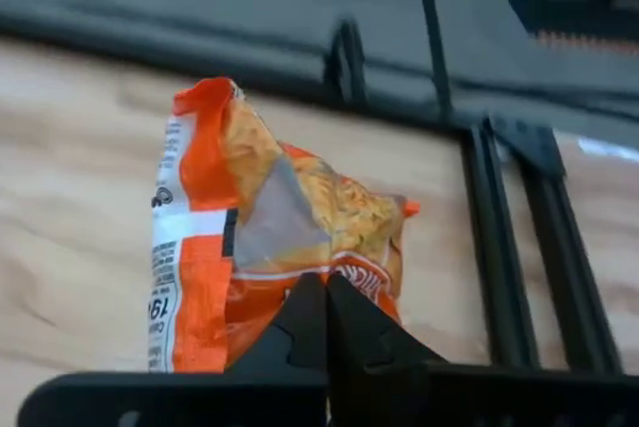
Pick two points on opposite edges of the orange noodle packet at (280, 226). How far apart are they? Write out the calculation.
Physical size ≈ 8.5 cm
Edge pixels: (152, 223), (401, 229)
Apparent size = √((401 - 152)² + (229 - 223)²) = 249 px
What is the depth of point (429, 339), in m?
0.220
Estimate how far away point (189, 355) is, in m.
0.108
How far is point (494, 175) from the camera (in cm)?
27.3
